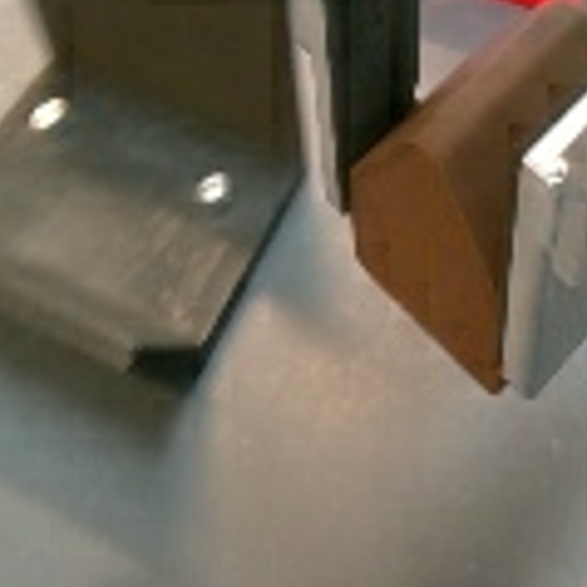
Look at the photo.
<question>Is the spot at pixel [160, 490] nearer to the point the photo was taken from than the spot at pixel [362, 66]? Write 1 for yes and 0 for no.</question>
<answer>0</answer>
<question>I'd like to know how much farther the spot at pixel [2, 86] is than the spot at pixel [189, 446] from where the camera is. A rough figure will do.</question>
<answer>0.10 m</answer>
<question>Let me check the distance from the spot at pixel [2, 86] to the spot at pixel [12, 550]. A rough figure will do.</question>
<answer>0.17 m</answer>
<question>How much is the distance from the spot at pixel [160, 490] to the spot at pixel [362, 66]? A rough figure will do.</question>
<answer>0.15 m</answer>
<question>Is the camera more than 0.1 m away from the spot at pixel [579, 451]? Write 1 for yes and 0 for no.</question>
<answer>1</answer>
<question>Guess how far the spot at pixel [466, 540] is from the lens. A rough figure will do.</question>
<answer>0.23 m</answer>
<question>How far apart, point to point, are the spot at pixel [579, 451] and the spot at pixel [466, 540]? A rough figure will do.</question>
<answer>0.04 m</answer>
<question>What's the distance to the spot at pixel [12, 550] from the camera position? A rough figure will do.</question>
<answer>0.25 m</answer>
